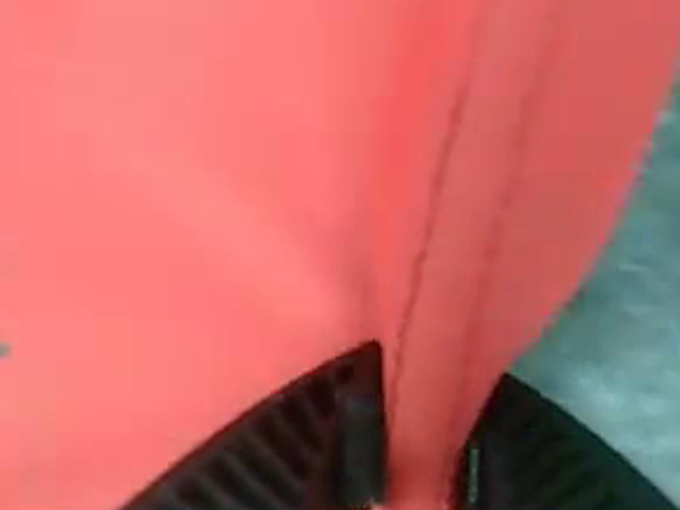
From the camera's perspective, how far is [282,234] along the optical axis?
12.0 centimetres

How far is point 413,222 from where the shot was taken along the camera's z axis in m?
0.116

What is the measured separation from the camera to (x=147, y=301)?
4.97 inches

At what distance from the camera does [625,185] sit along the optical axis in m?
0.114

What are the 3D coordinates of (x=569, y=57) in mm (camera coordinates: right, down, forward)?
(23, -20, 104)

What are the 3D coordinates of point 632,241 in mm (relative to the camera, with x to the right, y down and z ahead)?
(34, -2, 119)

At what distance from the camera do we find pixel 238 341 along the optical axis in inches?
5.03

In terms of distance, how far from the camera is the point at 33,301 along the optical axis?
0.418 feet

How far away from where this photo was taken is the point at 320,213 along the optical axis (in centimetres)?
11.8

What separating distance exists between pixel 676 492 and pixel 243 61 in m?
0.078

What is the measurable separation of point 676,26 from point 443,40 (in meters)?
0.024

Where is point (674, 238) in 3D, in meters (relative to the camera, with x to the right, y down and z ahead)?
(0.039, -0.002, 0.119)

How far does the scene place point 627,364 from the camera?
0.417 ft

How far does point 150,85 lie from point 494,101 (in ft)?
0.119

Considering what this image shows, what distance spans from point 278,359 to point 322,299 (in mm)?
10

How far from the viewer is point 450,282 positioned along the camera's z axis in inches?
4.65

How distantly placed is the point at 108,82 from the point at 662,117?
2.34 inches

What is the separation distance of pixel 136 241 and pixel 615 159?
0.054 m
